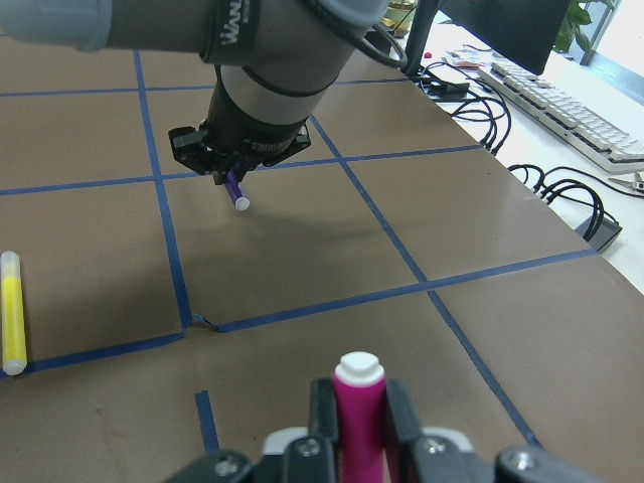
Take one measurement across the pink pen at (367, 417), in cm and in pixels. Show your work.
Actual span ≈ 1.3 cm
Endpoints: (338, 417), (383, 417)
Span in the image = 383 − 338 = 45 px
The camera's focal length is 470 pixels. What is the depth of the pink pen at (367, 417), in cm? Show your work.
Depth = focal length × actual span / span in the image = 470 × 1.3 / 45 = 13.6 cm
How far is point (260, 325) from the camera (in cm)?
41.9
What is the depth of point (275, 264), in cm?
47.9
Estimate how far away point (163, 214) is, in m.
0.51
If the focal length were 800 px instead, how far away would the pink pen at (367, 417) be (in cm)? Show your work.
Depth = focal length × actual span / span in the image = 800 × 1.3 / 45 = 23.1 cm
